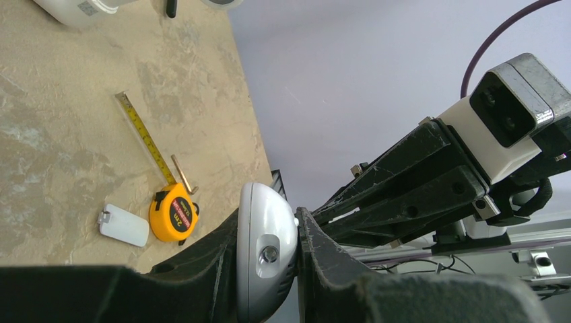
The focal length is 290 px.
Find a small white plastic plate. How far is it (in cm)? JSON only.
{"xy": [124, 227], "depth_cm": 26.3}
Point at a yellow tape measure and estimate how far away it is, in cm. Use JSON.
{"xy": [173, 210], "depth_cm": 31.4}
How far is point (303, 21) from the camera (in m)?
0.69
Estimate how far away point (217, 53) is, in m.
0.56
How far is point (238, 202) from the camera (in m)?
0.53
